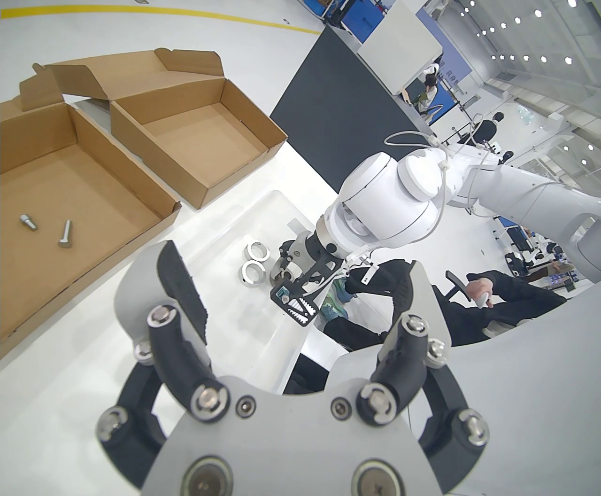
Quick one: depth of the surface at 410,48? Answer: Somewhere near 0.846 m.
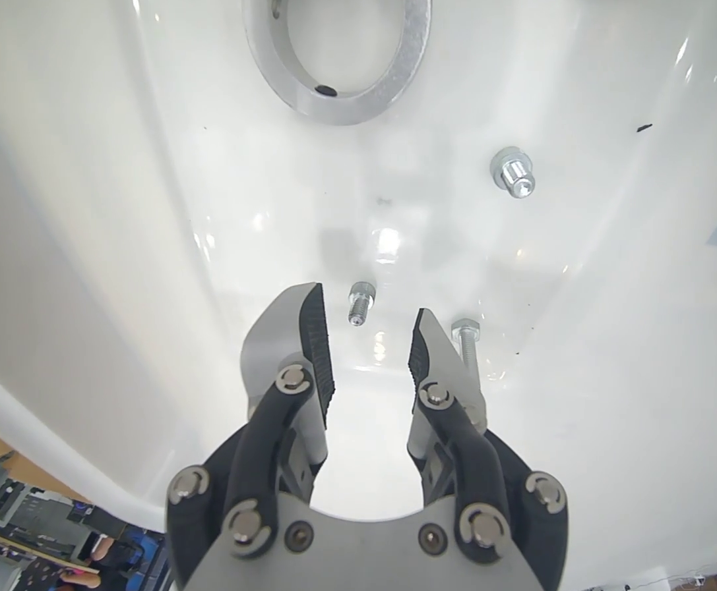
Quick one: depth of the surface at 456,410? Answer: Somewhere near 0.084 m.
